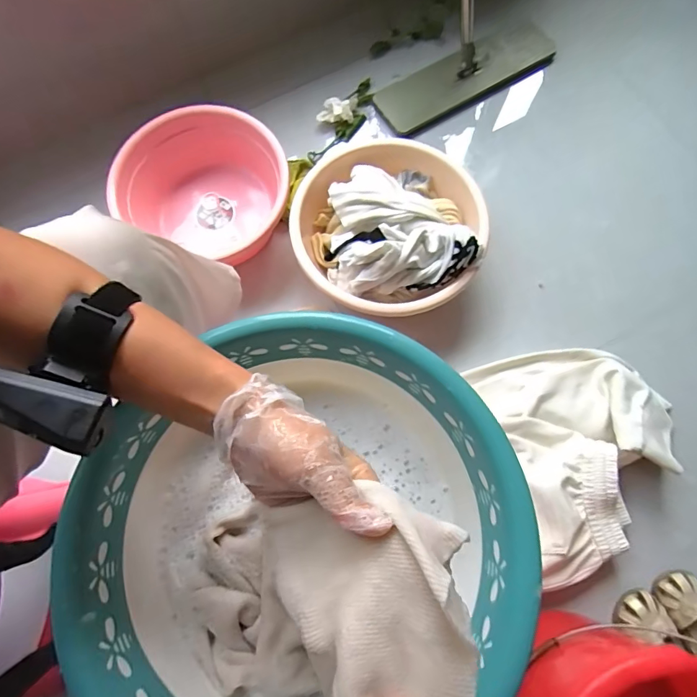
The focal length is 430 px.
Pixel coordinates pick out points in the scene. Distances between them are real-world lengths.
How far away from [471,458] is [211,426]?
23.1cm

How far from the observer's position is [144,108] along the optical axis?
99.3 cm

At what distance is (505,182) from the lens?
87.81 inches

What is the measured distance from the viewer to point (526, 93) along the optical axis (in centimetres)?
232.1

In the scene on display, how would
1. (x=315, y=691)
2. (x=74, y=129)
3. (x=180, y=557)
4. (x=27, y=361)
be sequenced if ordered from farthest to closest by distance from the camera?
(x=74, y=129) → (x=180, y=557) → (x=315, y=691) → (x=27, y=361)

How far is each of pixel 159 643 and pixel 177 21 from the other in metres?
1.048

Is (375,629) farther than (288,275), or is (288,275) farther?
(288,275)

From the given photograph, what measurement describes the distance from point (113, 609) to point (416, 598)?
0.280 meters

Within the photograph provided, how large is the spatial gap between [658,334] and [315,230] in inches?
25.88

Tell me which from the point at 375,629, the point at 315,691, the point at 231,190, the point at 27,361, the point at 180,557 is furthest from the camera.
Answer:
the point at 231,190

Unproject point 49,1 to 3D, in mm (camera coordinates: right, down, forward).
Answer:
(-527, -613, 761)

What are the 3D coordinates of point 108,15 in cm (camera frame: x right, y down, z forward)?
(-45.6, -63.4, 82.0)

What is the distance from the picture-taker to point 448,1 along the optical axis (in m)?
0.943

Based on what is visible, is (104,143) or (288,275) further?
(104,143)

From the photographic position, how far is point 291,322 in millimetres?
394

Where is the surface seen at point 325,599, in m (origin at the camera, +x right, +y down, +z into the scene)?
(-0.013, 0.140, 0.240)

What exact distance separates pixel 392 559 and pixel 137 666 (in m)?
0.269

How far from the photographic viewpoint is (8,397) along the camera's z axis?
0.792ft

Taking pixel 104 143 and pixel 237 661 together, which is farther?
pixel 104 143

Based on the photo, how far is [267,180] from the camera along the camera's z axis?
34.30 inches

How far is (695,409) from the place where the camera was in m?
0.764

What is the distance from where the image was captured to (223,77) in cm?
93.3

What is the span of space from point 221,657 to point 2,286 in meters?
0.354
